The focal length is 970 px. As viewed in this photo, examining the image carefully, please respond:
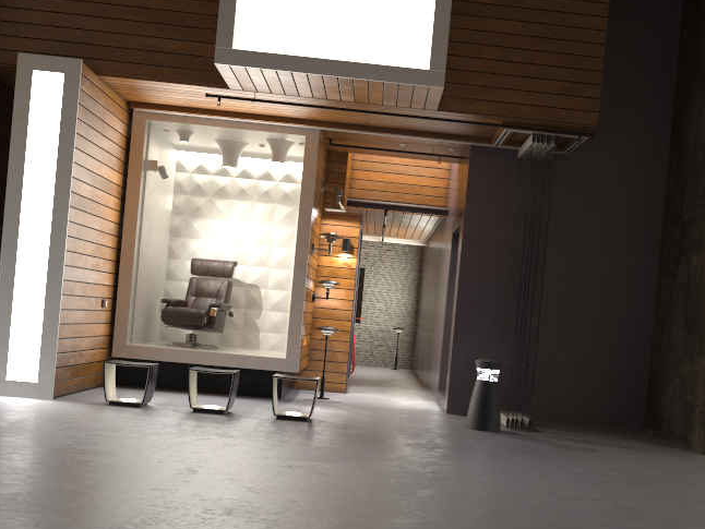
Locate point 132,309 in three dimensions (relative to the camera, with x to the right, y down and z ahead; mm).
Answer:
(-2404, 500, 10851)

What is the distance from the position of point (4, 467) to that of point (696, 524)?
12.6 ft

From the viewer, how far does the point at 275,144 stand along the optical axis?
1121 cm

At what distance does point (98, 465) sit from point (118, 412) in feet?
8.79

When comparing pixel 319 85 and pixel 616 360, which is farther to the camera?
pixel 616 360

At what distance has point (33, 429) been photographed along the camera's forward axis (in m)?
6.97

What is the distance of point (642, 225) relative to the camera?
10791 millimetres

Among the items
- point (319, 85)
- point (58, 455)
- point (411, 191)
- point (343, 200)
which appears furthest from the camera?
point (411, 191)

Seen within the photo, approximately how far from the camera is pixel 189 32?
31.5ft

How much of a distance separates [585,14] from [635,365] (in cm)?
389

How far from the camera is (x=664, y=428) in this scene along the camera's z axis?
993 cm

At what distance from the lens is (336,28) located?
408 inches

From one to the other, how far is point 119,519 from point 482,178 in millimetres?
7293

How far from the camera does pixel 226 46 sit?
862cm

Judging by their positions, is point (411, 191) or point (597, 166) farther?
point (411, 191)

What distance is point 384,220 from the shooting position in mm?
14205

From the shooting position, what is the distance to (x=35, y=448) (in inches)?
241

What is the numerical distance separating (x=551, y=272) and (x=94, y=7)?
214 inches

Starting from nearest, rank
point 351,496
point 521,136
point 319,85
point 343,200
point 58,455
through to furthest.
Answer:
point 351,496 < point 58,455 < point 319,85 < point 521,136 < point 343,200

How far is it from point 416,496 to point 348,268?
7.14 meters

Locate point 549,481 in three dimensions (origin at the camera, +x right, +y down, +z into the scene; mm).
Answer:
(1328, 1465, 6372)

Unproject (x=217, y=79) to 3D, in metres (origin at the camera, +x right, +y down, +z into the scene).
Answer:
(-1.28, -1.77, 9.56)

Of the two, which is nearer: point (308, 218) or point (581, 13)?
point (581, 13)
